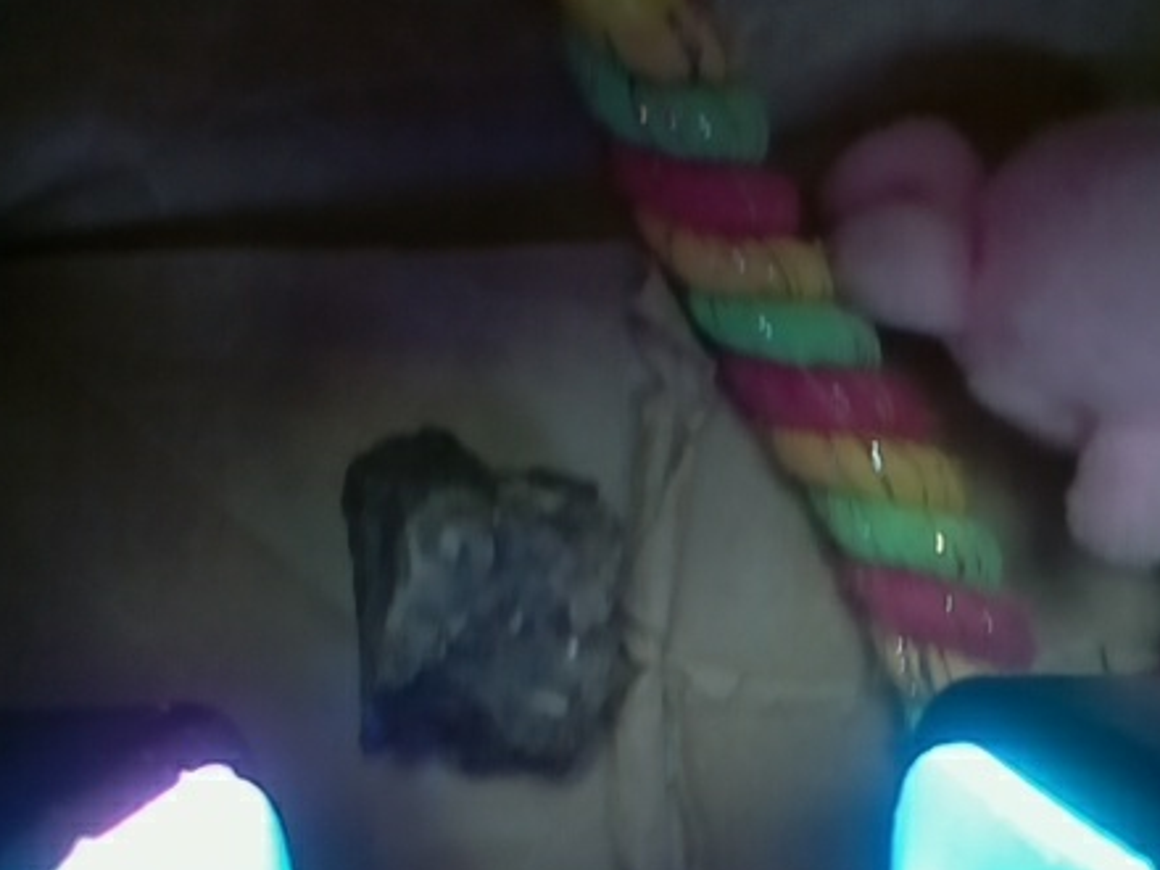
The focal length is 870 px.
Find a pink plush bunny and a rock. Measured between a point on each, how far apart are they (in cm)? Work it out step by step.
Pink plush bunny: at (1134, 291), depth ≈ 9.1 cm
Rock: at (483, 573), depth ≈ 8.5 cm
Gap across the image ≈ 7.6 cm
Depth gap = 9.1 - 8.5 = 0.6 cm
Straight-line distance = √(gap across the image² + depth gap²) = √(7.6² + 0.6²) = 7.6 cm
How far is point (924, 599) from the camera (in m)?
0.104
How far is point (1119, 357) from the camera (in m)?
0.092
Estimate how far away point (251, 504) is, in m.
0.108
